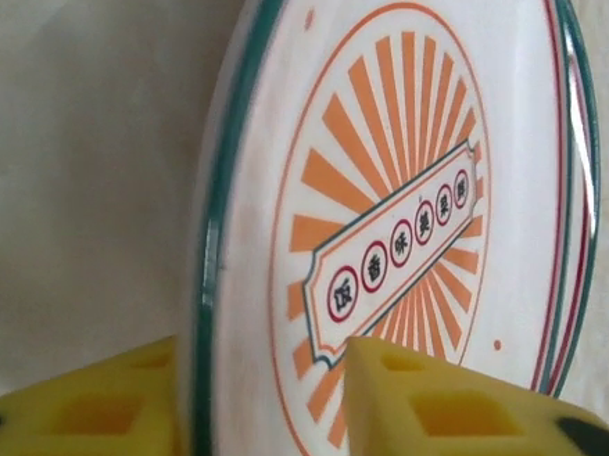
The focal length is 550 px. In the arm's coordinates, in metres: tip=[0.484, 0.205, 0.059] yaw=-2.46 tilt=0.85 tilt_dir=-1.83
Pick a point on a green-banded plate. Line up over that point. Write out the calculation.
Green-banded plate: at (394, 173)
Going straight down, the gripper lands at: (278, 361)
Error right in the image ≈ 0.039 m
Error up in the image ≈ 0.033 m
Image right, in the arm's axes = (cos(yaw), sin(yaw)) = (cos(-2.46), sin(-2.46)) = (-0.777, -0.630)
Image up, in the arm's axes = (-sin(yaw), cos(yaw)) = (0.630, -0.777)
Move = error right × image right + error up × image up = 0.039 × (-0.777, -0.630) + 0.033 × (0.630, -0.777) = (-0.010, -0.050) m
Goal = tip + move = (0.484, 0.205) + (-0.010, -0.050) = (0.474, 0.155) m
Length of the move = √((-0.010)² + (-0.050)²) = 0.051 m
Lined up before the move (within 0.02 m)? 0.051 ≥ 0.02, so no
